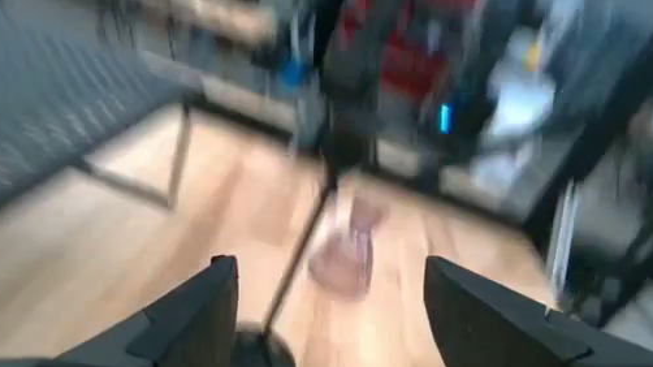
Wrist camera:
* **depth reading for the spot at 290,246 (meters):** 0.45
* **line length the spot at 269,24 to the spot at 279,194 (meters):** 1.85
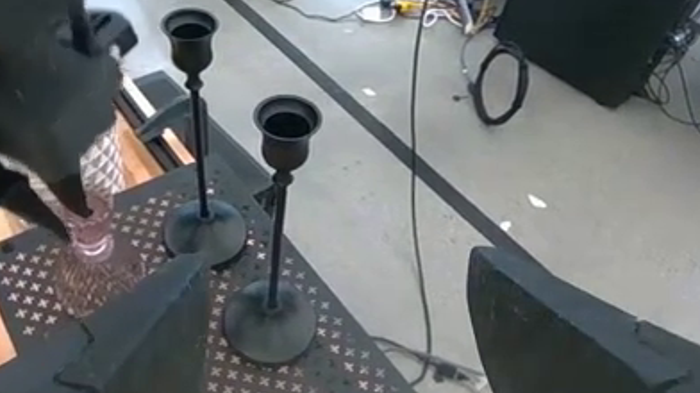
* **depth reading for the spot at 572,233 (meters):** 1.99
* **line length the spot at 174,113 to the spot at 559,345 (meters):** 0.69
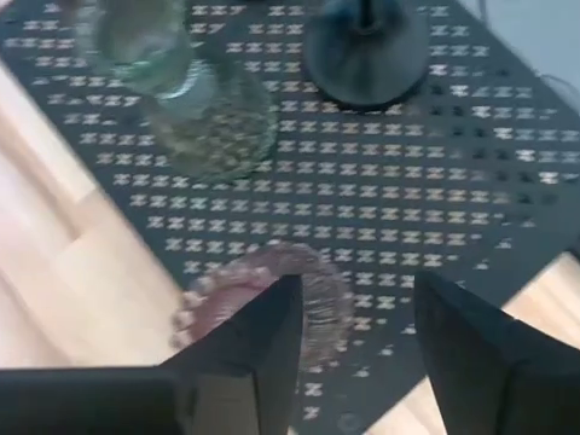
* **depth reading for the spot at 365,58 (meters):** 0.20
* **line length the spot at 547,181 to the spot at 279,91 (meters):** 0.15
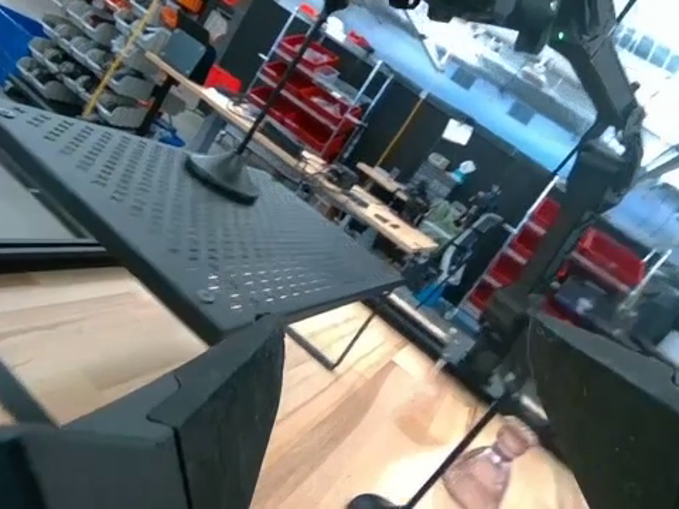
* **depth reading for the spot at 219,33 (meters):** 2.69
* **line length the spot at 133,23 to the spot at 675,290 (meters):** 4.53
